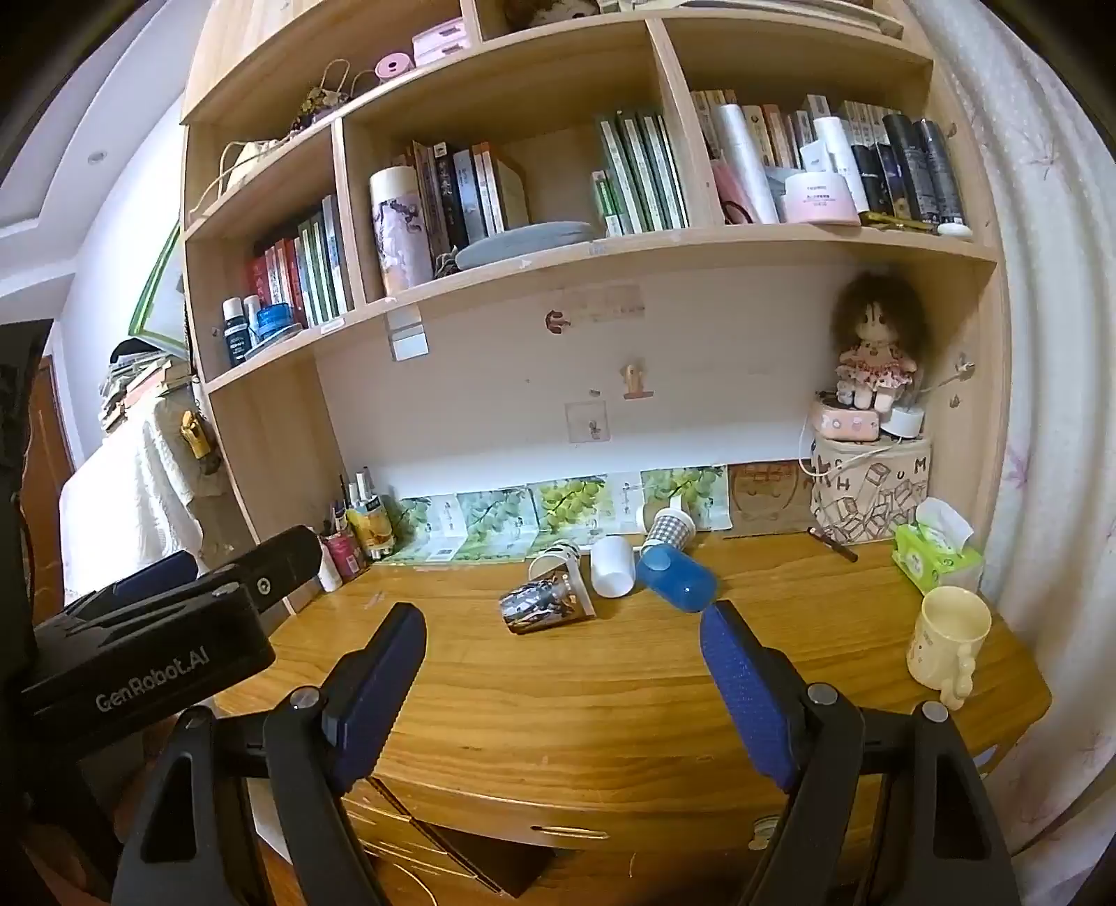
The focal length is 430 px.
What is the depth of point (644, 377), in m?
0.68
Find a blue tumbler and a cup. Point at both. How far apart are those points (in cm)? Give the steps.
Blue tumbler: at (676, 577), depth ≈ 53.9 cm
Cup: at (610, 558), depth ≈ 60.0 cm
Offset across the image ≈ 8.2 cm
Depth offset = 60.0 - 53.9 = 6.1 cm
Straight-line distance = √(offset across the image² + depth offset²) = √(8.2² + 6.1²) = 10.2 cm
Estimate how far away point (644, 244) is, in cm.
34.6
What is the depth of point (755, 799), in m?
0.27
